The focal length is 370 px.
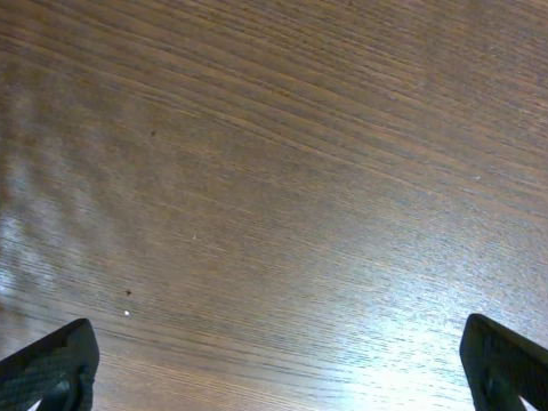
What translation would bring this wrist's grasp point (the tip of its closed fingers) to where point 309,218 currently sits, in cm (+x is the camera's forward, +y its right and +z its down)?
(12.8, 2.1, -2.6)

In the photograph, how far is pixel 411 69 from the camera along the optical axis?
0.634ft

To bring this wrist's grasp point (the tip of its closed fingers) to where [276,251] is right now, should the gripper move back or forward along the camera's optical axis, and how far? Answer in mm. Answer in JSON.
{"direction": "forward", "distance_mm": 136}

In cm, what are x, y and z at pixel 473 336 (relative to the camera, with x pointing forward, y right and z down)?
(8.9, 4.9, 3.2)

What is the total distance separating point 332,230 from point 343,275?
0.033m

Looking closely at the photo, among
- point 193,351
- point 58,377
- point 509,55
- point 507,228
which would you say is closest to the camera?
point 58,377

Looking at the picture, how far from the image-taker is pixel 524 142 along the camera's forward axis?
204 millimetres

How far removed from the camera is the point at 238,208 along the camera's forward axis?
0.222 m

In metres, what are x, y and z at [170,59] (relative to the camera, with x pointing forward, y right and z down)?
(0.195, -0.054, -0.077)

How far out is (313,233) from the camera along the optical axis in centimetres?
22.6

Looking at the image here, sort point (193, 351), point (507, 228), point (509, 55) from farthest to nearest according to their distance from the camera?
point (193, 351), point (507, 228), point (509, 55)

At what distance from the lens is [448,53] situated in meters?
0.190

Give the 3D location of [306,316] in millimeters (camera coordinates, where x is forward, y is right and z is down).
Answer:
(246, 22, 74)

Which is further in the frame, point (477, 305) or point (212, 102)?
point (477, 305)

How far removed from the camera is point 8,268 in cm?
24.0

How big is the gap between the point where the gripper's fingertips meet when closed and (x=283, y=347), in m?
0.173

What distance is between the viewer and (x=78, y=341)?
0.087 metres

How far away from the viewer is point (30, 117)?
207mm

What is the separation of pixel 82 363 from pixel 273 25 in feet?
0.557

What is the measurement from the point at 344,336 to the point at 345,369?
0.029m

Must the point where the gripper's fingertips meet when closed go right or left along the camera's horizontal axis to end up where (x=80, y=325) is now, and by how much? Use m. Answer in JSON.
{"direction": "left", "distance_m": 0.047}

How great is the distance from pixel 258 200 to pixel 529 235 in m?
0.167

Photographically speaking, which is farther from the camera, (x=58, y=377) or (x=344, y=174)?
(x=344, y=174)

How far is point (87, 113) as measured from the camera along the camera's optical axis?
0.206 meters

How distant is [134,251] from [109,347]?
0.080 m
